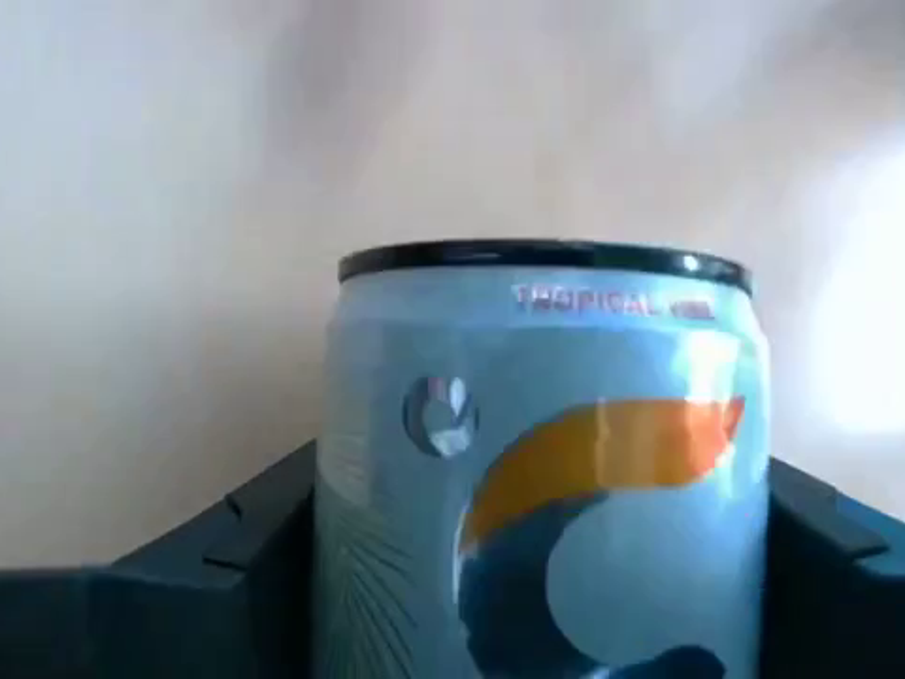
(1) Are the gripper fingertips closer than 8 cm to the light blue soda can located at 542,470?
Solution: Yes
